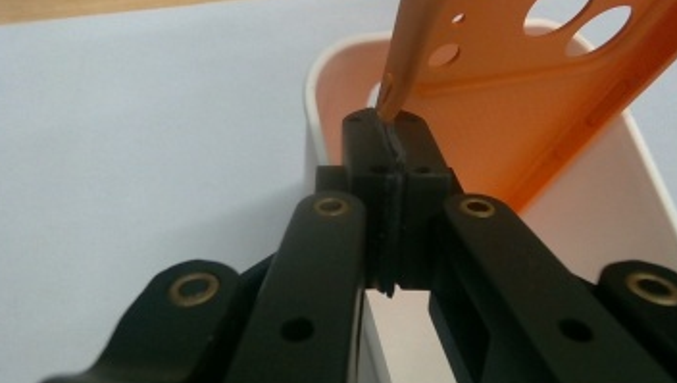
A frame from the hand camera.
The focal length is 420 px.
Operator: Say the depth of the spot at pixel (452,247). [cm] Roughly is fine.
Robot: 8 cm.
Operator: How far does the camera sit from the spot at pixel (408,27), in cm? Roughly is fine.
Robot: 9 cm.
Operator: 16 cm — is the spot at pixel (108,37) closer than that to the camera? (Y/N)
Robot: N.
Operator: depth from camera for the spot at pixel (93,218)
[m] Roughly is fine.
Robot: 0.19 m.
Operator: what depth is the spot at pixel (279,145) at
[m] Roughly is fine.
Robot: 0.21 m.
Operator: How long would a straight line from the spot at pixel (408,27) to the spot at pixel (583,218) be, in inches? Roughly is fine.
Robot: 4 in.
